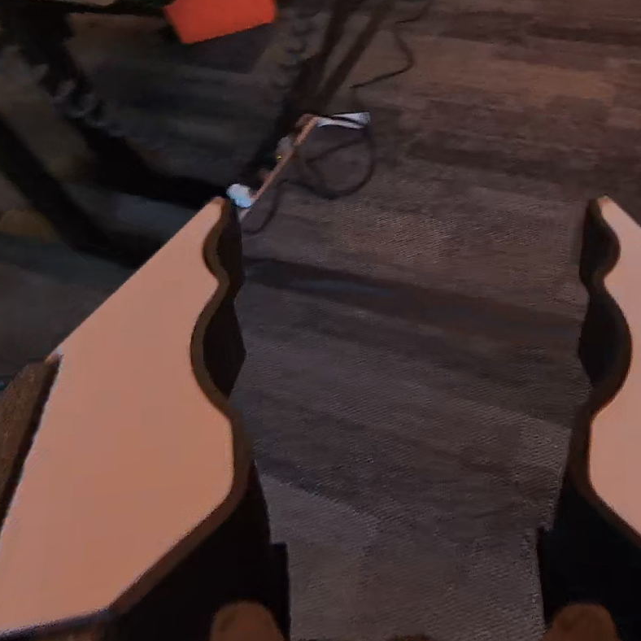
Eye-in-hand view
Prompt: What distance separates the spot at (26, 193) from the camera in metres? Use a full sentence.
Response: The spot at (26, 193) lies at roughly 1.47 m from the camera.

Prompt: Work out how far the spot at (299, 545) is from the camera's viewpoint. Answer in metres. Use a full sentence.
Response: From the viewpoint of this photo, the spot at (299, 545) is 1.17 m away.

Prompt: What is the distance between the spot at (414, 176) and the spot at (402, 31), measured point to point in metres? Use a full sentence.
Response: The actual distance between the spot at (414, 176) and the spot at (402, 31) is close to 0.56 m.

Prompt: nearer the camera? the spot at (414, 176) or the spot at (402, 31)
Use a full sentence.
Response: From the camera's viewpoint, the closer of the spot at (414, 176) and the spot at (402, 31) is the spot at (414, 176).

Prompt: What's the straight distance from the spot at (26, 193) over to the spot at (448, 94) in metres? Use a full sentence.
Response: A string stretched from the spot at (26, 193) to the spot at (448, 94) would measure 1.00 m.

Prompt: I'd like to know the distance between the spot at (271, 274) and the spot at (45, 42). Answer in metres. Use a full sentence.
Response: A straight line from the spot at (271, 274) to the spot at (45, 42) would be 0.62 m long.

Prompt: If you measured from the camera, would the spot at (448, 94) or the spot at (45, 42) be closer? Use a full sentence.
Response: In this photo, of the spot at (448, 94) and the spot at (45, 42), the one closer to the camera is the spot at (45, 42).

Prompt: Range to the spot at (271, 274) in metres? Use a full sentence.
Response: The camera is separated from the spot at (271, 274) by 1.48 m.

